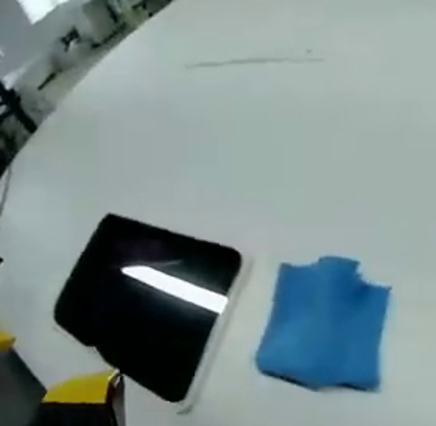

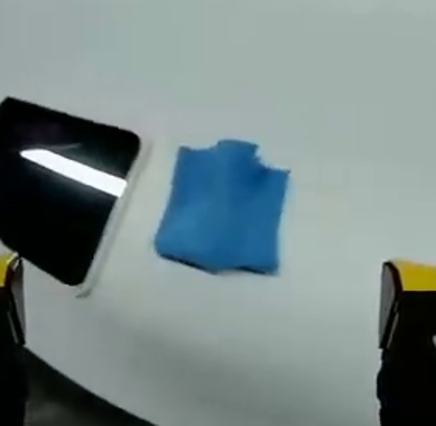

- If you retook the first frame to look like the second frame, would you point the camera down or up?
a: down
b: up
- a
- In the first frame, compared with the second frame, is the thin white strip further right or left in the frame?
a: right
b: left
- a
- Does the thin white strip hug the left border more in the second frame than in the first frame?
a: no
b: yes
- b
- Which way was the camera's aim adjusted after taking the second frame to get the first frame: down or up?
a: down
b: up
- b
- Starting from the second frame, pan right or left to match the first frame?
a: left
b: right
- a
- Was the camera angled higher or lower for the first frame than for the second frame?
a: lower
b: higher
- b
